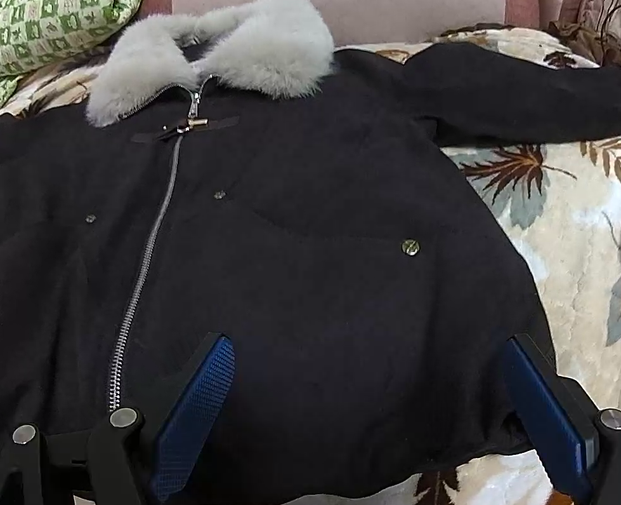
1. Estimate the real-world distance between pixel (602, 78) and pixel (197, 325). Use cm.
53.7
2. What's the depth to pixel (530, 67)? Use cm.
37.4
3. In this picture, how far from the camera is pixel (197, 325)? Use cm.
19.9
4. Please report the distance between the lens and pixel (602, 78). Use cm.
36.6
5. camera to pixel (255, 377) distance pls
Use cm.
17.0
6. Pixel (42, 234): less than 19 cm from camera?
No
